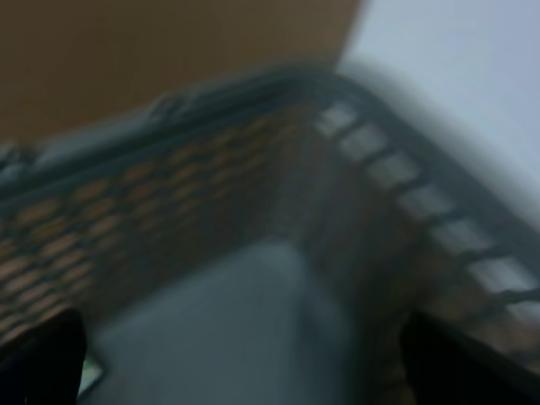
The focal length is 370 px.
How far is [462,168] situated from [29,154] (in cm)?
28.8

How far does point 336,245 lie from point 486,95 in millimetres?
258

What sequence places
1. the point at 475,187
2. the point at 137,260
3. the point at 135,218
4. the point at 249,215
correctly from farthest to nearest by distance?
1. the point at 249,215
2. the point at 137,260
3. the point at 135,218
4. the point at 475,187

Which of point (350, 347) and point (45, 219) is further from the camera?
point (350, 347)

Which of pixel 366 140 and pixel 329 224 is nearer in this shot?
pixel 366 140

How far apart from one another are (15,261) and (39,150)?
0.091 m

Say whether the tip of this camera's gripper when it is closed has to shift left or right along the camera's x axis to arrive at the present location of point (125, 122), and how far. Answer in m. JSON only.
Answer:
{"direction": "left", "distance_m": 0.090}

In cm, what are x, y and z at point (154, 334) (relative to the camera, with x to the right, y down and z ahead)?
(-12.5, 14.3, 38.6)

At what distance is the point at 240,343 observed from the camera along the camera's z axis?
15.70 inches

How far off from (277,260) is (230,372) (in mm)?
142

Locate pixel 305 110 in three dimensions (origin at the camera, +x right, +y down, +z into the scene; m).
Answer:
(0.030, -0.080, 0.323)

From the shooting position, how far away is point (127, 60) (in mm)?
373

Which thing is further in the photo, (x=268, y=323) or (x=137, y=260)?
(x=268, y=323)

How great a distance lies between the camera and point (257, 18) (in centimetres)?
43.5

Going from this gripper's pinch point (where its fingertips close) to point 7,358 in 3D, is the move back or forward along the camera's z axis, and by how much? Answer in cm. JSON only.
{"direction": "back", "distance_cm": 2.8}

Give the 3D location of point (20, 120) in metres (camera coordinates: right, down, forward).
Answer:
(-0.242, -0.079, 0.334)

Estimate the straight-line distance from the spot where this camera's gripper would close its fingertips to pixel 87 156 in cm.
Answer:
18.4

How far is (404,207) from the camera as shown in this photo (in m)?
0.312

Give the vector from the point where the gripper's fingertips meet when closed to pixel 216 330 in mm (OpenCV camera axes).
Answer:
(-51, 108, 307)

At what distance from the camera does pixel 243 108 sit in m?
0.280

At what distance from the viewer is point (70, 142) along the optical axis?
225 millimetres

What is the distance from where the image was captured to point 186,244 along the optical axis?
36.5 cm

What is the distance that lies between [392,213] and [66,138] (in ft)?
0.858

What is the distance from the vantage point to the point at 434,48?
47.3 cm

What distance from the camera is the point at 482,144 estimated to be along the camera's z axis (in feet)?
1.572

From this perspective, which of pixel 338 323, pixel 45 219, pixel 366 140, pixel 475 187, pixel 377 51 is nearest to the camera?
pixel 45 219

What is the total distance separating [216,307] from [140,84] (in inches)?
10.50
